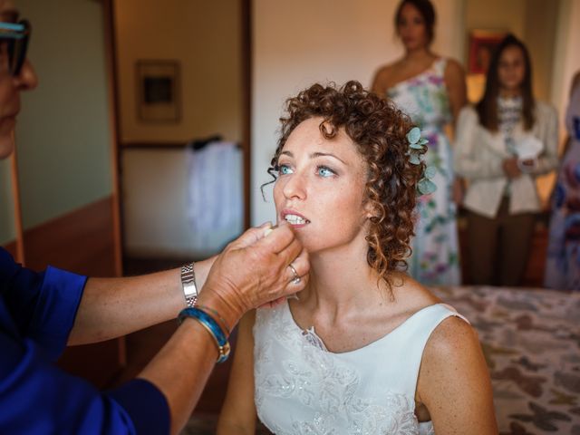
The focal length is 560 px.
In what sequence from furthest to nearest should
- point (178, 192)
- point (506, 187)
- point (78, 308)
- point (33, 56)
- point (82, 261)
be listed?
point (178, 192), point (506, 187), point (82, 261), point (33, 56), point (78, 308)

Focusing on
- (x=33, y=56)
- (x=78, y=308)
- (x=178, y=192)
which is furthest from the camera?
(x=178, y=192)

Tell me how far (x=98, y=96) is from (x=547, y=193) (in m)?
3.47

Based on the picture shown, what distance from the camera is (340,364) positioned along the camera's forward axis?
1431mm

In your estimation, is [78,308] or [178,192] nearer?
[78,308]

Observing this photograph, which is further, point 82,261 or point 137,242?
point 137,242

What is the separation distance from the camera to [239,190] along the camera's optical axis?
5461 millimetres

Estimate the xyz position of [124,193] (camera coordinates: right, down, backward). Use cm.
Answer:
(-170, -25, -573)

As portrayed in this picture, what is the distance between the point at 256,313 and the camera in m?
1.64

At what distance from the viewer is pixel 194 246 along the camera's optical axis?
5797mm

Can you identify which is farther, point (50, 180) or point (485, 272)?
point (485, 272)

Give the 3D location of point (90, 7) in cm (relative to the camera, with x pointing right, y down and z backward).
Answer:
(-104, -109, -292)

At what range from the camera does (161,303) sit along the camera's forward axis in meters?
1.38

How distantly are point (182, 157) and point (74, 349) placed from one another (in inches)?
128

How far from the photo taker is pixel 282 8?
13.4 feet

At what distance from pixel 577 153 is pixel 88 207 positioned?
9.88 feet

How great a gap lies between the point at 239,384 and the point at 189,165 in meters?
4.03

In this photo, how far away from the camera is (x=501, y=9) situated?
13.6ft

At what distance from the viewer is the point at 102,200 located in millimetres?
3125

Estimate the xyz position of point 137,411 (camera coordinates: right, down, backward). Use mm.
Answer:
(-235, 300, -862)

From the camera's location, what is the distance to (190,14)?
578 cm

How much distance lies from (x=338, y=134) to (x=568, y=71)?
139 inches

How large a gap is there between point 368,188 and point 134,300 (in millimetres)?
649
